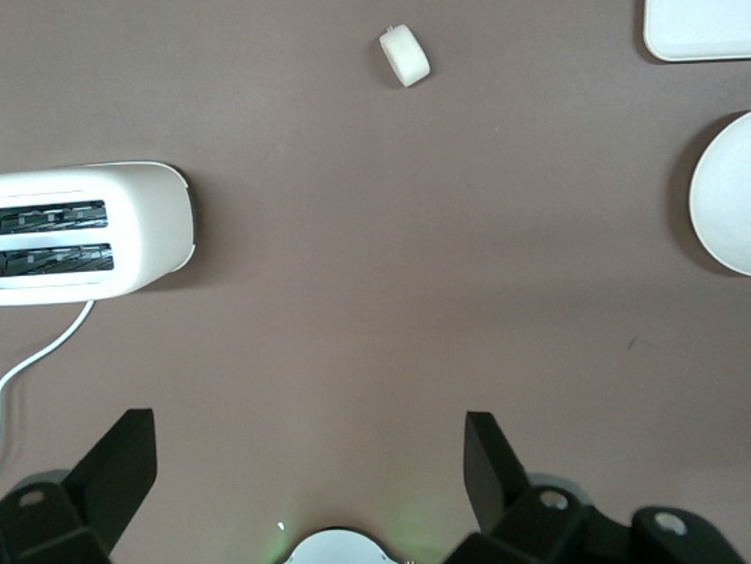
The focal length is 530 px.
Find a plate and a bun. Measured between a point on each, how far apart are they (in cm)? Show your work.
Plate: pixel (739, 190), depth ≈ 61.4 cm
Bun: pixel (405, 55), depth ≈ 57.6 cm
Difference in the image plane ≈ 42.4 cm
Depth difference = 61.4 - 57.6 = 3.8 cm
Total distance = √(difference in the image plane² + depth difference²) = √(42.4² + 3.8²) = 42.6 cm
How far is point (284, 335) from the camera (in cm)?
66.8
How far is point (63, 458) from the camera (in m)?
0.711
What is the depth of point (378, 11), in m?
0.601
